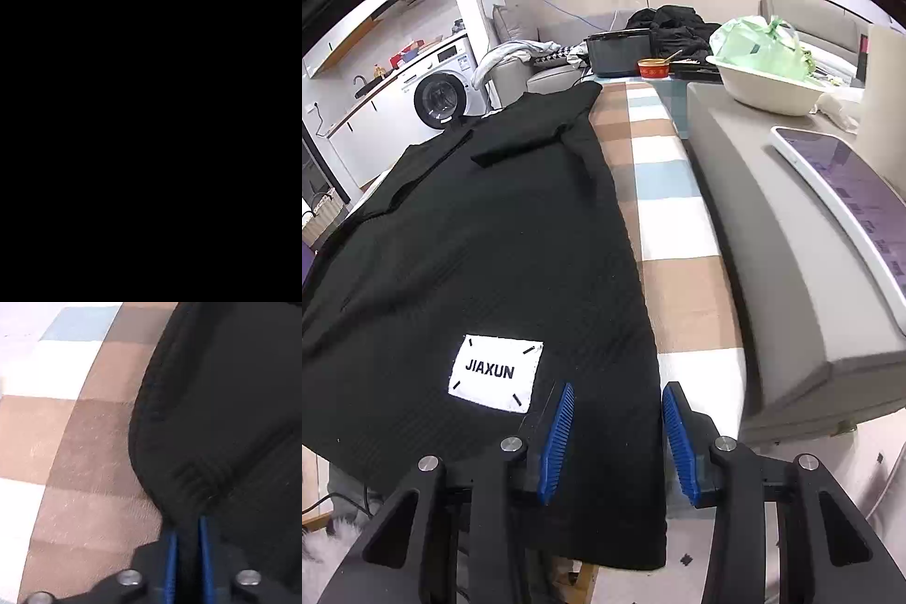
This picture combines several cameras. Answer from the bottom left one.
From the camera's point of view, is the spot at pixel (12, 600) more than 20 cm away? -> no
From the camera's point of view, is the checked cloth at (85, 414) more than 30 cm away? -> no
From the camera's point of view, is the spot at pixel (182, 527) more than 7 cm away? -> yes
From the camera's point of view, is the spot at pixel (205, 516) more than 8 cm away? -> yes
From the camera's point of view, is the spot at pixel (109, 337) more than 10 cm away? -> yes
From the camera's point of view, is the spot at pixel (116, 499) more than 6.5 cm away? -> yes
